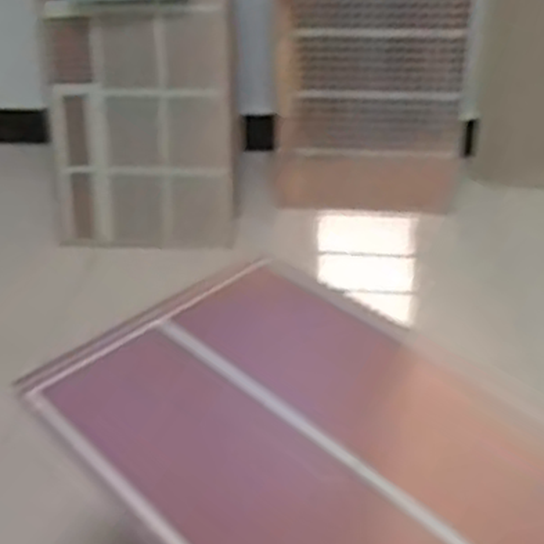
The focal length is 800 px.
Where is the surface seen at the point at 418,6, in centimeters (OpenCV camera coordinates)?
(26.3, -47.7, 141.4)

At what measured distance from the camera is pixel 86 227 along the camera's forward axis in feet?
4.868

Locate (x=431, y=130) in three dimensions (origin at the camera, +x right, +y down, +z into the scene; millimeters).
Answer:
(308, -274, 1539)

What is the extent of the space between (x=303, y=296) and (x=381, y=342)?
0.616ft

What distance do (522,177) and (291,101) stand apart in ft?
1.680

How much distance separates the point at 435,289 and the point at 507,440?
12.57 inches

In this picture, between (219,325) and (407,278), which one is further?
(407,278)

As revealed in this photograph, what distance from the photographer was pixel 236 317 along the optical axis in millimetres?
1465

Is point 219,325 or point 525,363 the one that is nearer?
point 219,325

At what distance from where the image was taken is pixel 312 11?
1.418 m

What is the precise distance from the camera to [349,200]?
1590mm

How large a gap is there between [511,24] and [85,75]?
2.703 feet

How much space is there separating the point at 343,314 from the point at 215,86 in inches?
19.92

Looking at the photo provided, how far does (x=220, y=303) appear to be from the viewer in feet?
4.737

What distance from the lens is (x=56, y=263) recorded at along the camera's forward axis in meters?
1.436

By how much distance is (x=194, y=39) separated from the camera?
130.7 cm

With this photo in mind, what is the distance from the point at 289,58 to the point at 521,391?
0.787 meters

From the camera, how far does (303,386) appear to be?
1.546m

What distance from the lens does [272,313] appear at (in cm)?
149.5

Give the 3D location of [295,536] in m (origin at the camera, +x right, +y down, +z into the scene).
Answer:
(0.025, 0.279, 0.864)
